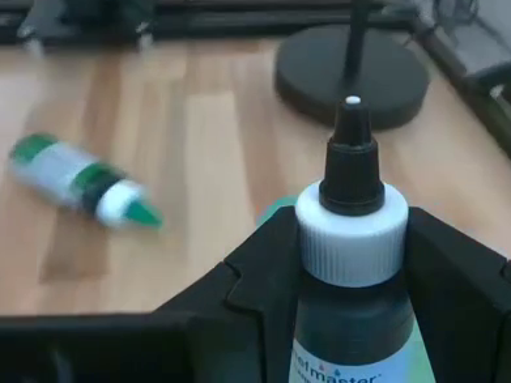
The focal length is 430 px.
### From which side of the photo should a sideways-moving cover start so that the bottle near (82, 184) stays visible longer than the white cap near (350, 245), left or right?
Right.

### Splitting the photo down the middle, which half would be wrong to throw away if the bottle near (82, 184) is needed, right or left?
Left.

